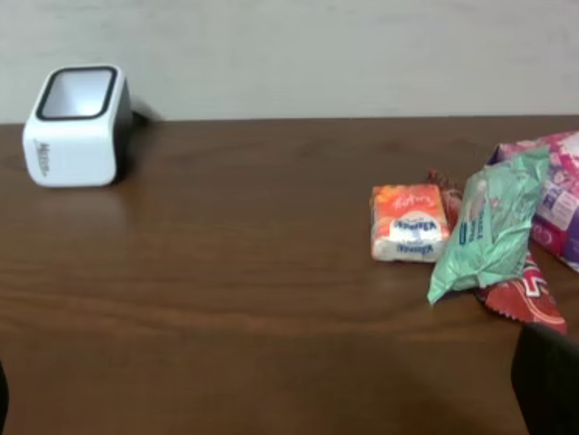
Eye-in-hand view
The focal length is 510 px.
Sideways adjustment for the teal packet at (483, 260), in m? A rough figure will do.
Right by 0.15 m.
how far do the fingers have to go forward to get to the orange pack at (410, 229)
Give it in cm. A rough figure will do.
Approx. 25 cm.
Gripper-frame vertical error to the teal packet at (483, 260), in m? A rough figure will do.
Down by 0.09 m.
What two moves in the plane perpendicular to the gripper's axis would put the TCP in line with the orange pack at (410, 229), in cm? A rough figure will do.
Right by 12 cm, down by 10 cm.
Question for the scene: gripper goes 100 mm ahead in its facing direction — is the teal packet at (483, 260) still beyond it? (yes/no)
Yes.
